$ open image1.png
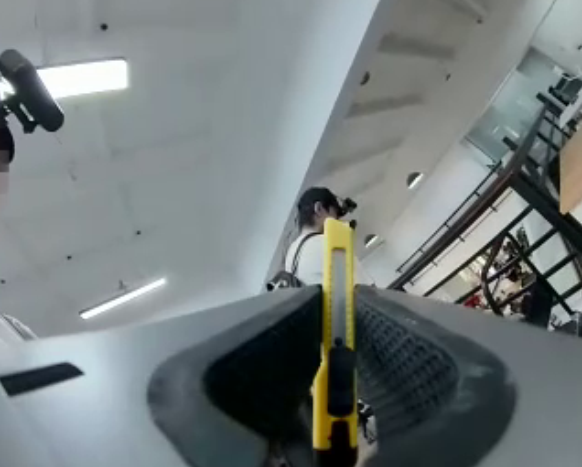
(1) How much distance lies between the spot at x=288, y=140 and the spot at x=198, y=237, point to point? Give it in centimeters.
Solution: About 326 cm.
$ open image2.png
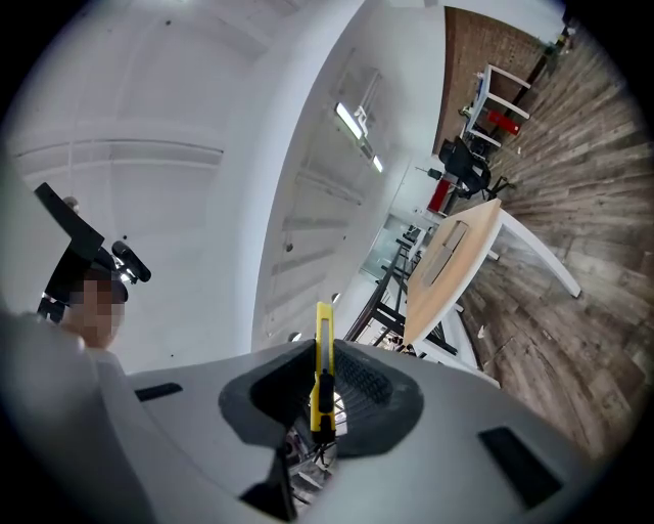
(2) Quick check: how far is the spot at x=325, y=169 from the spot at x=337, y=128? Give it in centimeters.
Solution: About 106 cm.
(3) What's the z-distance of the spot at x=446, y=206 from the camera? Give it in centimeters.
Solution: About 449 cm.
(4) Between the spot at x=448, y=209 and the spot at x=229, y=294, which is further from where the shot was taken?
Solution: The spot at x=448, y=209.
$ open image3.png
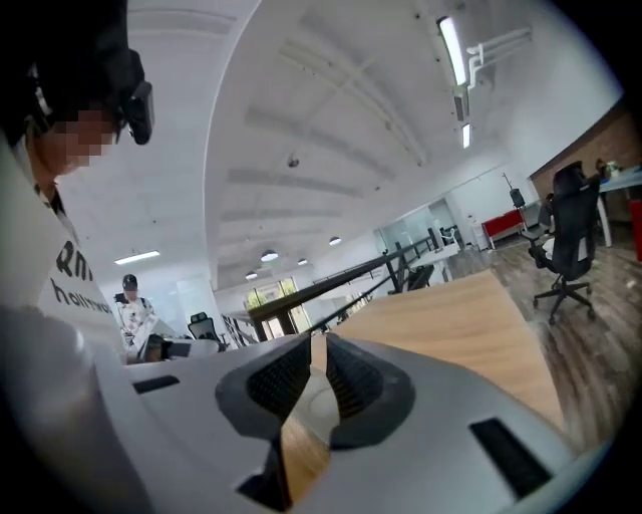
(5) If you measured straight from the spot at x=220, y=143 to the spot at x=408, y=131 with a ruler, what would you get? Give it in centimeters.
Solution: About 391 cm.
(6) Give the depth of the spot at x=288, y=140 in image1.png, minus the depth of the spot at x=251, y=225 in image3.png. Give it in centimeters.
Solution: -228 cm.
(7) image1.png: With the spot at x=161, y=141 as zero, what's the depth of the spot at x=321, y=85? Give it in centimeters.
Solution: About -122 cm.
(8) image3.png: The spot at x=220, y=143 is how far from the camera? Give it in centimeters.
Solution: About 80 cm.
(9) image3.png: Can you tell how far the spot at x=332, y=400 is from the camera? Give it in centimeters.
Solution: About 23 cm.
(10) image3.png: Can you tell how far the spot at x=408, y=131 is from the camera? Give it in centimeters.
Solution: About 258 cm.
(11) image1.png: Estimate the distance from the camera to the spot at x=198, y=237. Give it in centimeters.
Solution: About 504 cm.
